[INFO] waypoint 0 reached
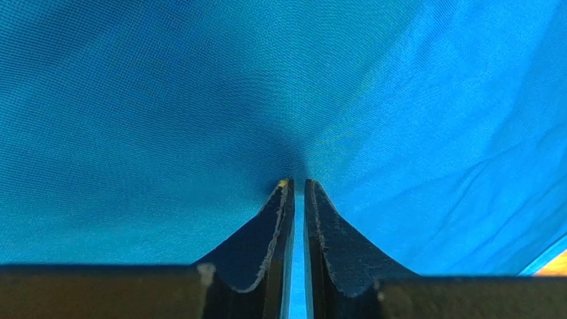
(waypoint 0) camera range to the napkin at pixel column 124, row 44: 9.7 cm.
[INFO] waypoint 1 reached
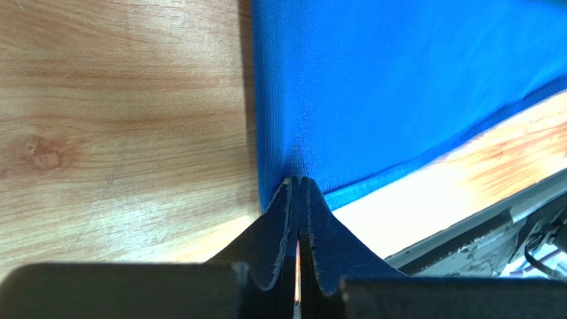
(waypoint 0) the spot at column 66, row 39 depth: 9.1 cm.
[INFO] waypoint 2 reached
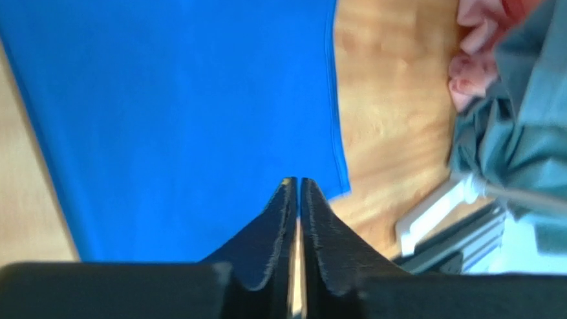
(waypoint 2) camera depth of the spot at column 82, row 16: 23.1 cm.
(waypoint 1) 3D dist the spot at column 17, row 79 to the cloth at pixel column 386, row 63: 10.9 cm.
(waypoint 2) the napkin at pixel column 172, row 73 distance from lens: 27.5 cm.
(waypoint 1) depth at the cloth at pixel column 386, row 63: 14.5 cm.
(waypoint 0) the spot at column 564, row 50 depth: 16.8 cm.
